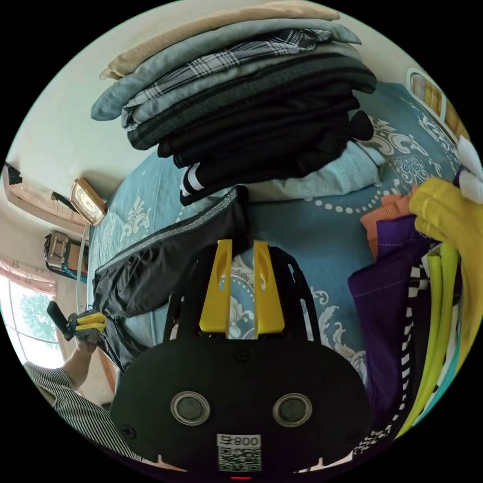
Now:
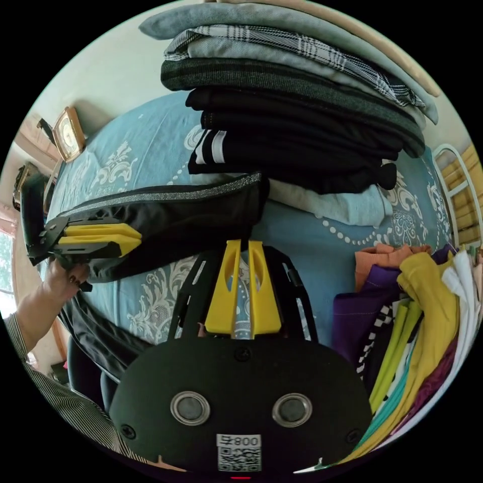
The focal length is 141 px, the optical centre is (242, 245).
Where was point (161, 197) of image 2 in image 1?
[171, 234]
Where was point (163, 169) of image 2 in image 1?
[171, 210]
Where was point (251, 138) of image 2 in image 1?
[215, 158]
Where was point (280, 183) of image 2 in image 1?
[259, 184]
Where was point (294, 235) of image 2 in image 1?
[288, 227]
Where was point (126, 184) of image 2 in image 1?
[147, 231]
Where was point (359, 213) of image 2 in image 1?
[349, 177]
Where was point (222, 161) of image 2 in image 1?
[201, 187]
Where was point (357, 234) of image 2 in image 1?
[359, 200]
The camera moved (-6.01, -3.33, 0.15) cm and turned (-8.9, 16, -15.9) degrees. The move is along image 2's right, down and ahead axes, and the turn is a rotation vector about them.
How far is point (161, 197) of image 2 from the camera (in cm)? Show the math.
Same point in image 1: (171, 234)
Lens distortion: too large to triangulate
Depth by eye ≈ 22.6 cm
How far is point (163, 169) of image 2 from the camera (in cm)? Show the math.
Same point in image 1: (171, 210)
Lens distortion: too large to triangulate
Depth by eye ≈ 26.4 cm
